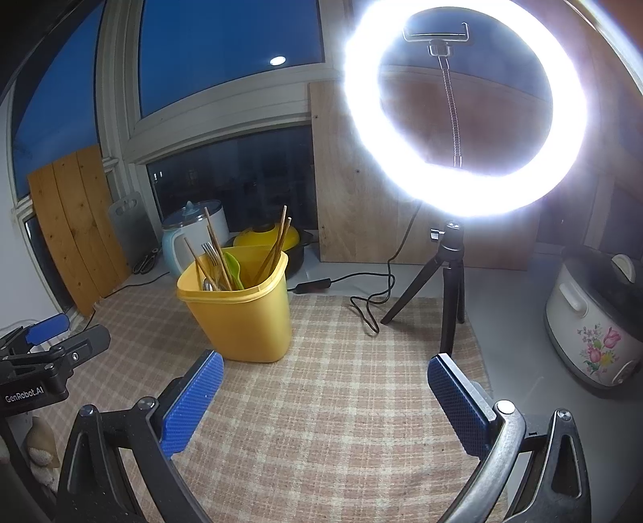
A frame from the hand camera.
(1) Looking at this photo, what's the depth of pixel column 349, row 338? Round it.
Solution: I'd estimate 15 inches.
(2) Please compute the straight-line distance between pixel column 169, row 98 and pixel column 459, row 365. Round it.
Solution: Close to 36 inches.
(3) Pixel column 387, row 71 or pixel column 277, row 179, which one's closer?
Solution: Pixel column 387, row 71, I think.
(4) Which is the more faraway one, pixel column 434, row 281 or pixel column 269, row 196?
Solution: Looks like pixel column 269, row 196.
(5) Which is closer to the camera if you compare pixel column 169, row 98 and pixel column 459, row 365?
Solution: Going with pixel column 459, row 365.
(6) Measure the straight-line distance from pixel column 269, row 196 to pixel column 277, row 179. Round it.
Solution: Around 2 inches.
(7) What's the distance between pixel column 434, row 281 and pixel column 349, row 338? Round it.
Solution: About 9 inches, straight-line.
